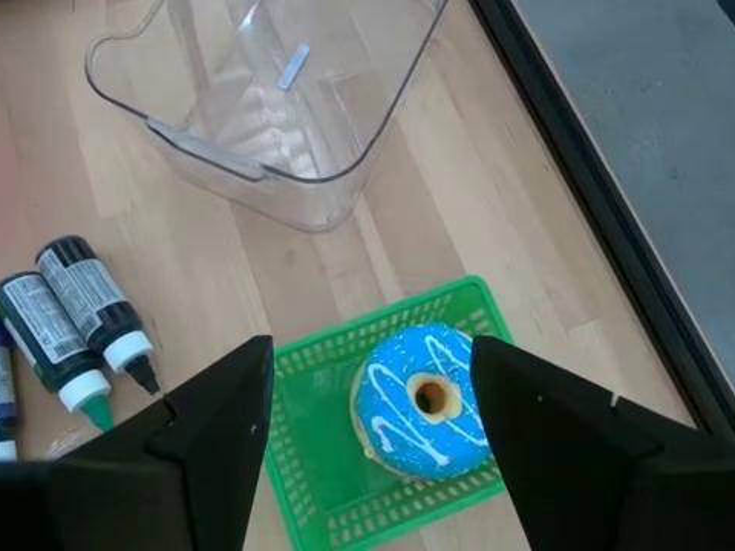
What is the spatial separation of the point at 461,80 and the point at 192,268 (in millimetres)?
253

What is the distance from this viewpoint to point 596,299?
1.171ft

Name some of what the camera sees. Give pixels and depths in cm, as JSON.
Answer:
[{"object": "blue-iced donut", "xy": [423, 401], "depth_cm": 28.1}, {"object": "green basket", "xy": [320, 458], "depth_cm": 31.0}]

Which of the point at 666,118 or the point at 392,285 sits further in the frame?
the point at 666,118

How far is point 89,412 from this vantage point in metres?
0.295

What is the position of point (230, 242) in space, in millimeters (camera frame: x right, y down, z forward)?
(-98, -24, 349)

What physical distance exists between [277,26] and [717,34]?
63.63 inches

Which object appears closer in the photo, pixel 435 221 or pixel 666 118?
pixel 435 221

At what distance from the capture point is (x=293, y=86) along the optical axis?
385 mm

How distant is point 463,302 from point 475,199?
100 millimetres

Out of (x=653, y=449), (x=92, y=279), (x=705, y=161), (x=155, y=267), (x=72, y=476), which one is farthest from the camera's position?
(x=705, y=161)

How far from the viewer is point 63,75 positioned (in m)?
0.375

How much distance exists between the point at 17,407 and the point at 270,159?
0.773 feet

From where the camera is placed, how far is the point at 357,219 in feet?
1.183

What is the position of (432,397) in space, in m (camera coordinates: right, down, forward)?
(0.036, 0.068, 0.280)

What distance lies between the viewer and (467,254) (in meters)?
0.359

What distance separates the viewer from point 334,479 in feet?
1.008

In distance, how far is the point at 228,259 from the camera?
1.134ft
